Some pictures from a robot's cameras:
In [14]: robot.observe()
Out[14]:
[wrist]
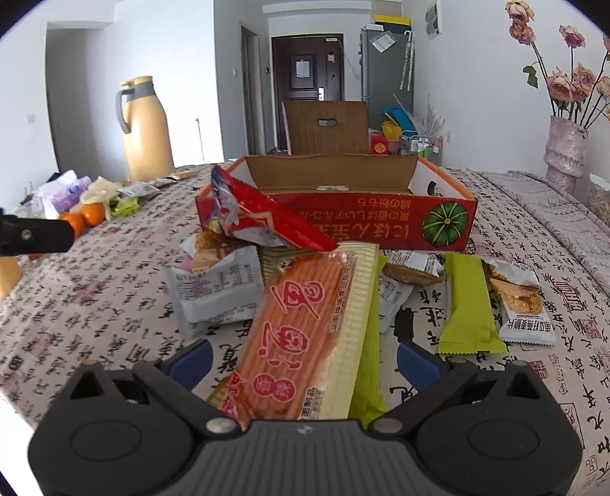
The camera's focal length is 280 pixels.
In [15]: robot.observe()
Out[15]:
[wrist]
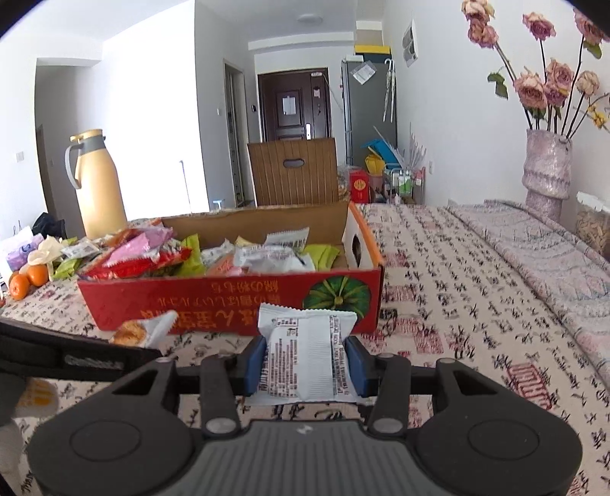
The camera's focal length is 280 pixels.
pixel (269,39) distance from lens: 3.29 metres
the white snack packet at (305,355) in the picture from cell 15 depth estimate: 0.13 metres
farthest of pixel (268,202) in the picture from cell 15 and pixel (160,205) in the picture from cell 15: Pixel (160,205) in the picture from cell 15
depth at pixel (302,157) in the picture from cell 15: 1.16 metres
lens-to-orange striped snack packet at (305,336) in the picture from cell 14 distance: 0.17 metres
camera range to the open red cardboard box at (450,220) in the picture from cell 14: 0.29 metres
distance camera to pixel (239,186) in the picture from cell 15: 3.67 metres
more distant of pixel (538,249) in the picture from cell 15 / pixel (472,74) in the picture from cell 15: Pixel (472,74) in the picture from cell 15
